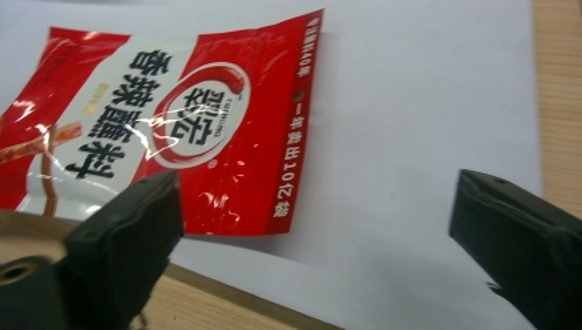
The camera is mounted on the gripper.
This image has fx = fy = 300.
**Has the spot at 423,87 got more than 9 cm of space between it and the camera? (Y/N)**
Y.

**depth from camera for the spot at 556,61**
Roughly 18.6 cm.

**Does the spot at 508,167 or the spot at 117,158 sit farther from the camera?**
The spot at 117,158.

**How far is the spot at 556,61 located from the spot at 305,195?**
Roughly 18.0 cm.

